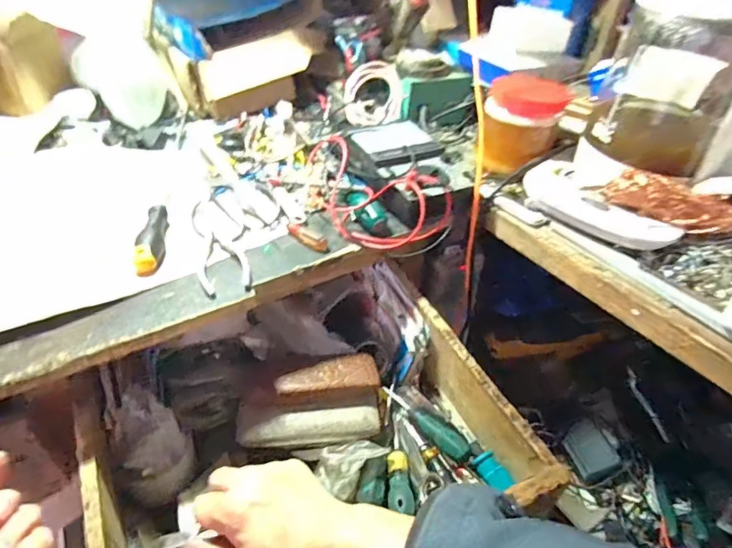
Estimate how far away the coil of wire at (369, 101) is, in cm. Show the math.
Opposite edges: (374, 60), (373, 126)
Physical size parallel to the image plane ~ 10.0 cm
Apparent size = sqrt((374 - 373)**2 + (126 - 60)**2) = 66 px
Focal length ~ 480 px
Distance from the camera = focal length * physical size / apparent size = 480 * 10.0 / 66 = 72.7 cm
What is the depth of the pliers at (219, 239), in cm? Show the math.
Opposite edges: (198, 200), (215, 297)
Physical size parallel to the image plane ~ 10.8 cm
Apparent size = sqrt((215 - 198)**2 + (297 - 200)**2) = 98 px
Distance from the camera = focal length * physical size / apparent size = 480 * 10.8 / 98 = 52.9 cm
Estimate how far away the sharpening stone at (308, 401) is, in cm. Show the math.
Opposite edges: (238, 409), (379, 397)
Physical size parallel to the image plane ~ 15.4 cm
Apparent size = sqrt((379 - 238)**2 + (409 - 397)**2) = 142 px
Distance from the camera = focal length * physical size / apparent size = 480 * 15.4 / 142 = 52.1 cm
